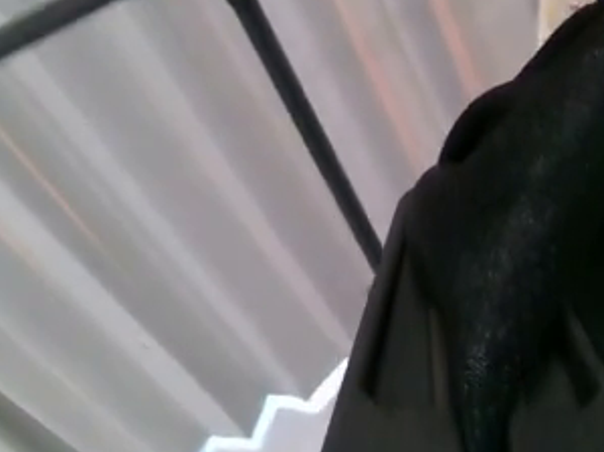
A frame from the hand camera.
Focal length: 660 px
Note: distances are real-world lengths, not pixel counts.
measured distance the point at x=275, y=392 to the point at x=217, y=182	58 cm
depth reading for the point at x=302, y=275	140 cm
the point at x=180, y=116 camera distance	118 cm
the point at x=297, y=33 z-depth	112 cm
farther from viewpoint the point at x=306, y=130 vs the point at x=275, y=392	the point at x=275, y=392
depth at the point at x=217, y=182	126 cm
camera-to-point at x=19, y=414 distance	154 cm
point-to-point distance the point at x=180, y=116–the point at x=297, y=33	25 cm
